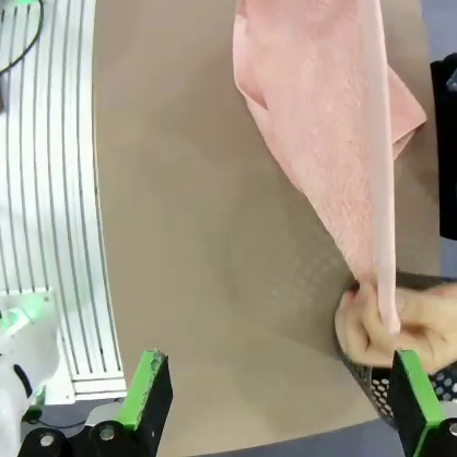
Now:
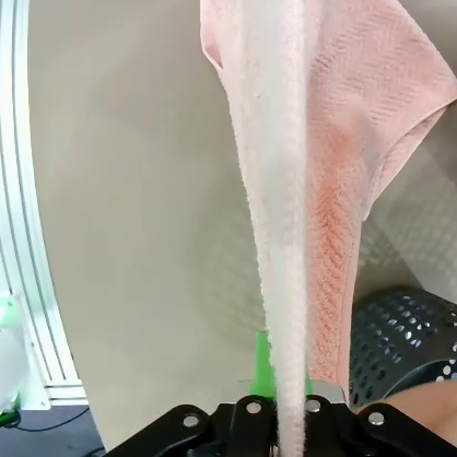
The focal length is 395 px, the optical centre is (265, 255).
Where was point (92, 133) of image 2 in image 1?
[148, 145]
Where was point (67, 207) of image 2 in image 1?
[124, 203]
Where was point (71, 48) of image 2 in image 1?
[133, 77]
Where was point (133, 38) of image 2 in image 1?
[183, 74]
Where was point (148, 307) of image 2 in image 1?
[186, 289]
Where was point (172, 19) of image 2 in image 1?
[212, 61]
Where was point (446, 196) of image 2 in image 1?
[419, 201]
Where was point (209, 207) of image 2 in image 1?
[239, 206]
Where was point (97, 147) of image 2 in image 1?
[152, 156]
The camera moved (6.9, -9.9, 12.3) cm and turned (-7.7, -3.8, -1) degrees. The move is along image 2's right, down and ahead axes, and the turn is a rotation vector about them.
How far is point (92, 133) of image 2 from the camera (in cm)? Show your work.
Same point in image 1: (148, 145)
Lens distortion: too large to triangulate
Depth by eye ≈ 42.1 cm
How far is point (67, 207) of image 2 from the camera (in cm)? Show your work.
Same point in image 1: (124, 203)
Lens distortion: too large to triangulate
Depth by eye ≈ 43.9 cm
